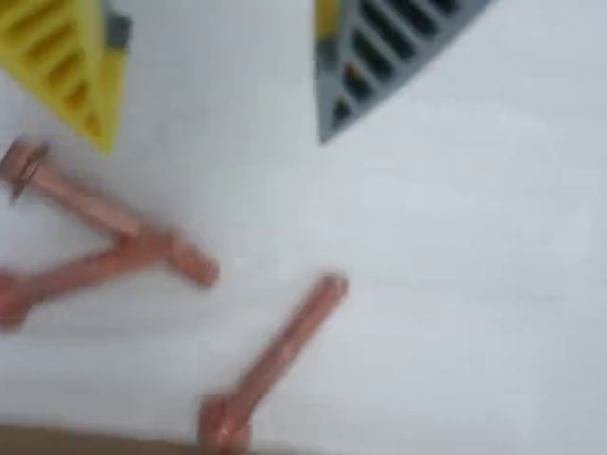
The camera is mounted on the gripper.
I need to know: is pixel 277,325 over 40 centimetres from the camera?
nope

